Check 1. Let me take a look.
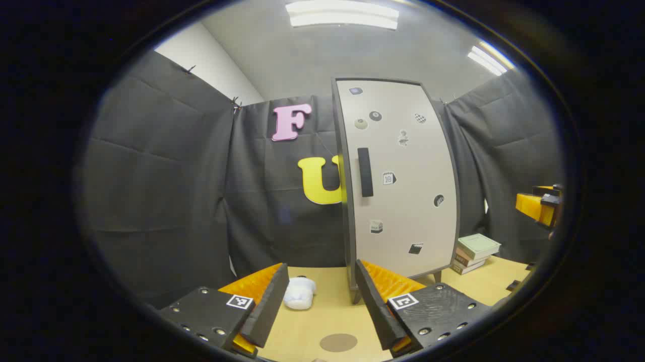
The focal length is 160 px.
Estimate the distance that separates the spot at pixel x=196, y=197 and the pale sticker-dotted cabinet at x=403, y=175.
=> ~102.8 cm.
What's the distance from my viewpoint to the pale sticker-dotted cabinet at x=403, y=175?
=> ~45.2 cm.
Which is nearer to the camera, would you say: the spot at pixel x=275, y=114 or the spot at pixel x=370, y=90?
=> The spot at pixel x=370, y=90.
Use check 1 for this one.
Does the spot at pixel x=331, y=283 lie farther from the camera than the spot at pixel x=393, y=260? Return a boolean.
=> True
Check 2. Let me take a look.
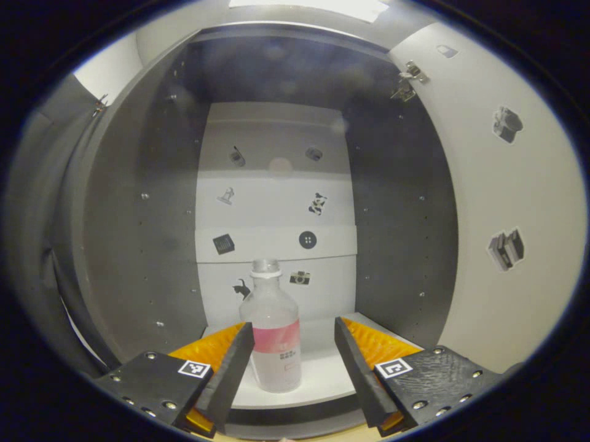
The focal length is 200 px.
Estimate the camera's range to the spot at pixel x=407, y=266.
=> ~29.0 cm.
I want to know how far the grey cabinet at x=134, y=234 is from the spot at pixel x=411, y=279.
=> ~39.3 cm.
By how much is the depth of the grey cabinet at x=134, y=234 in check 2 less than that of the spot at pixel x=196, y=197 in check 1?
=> 57.9 cm.
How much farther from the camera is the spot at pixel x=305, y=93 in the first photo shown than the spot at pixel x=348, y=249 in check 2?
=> 205.5 cm.
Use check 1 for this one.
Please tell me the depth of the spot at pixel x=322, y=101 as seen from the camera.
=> ~115.2 cm.
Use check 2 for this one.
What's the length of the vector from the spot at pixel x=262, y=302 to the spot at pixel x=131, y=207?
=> ~17.0 cm.
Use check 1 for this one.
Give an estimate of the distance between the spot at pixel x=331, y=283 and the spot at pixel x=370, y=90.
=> ~102.1 cm.
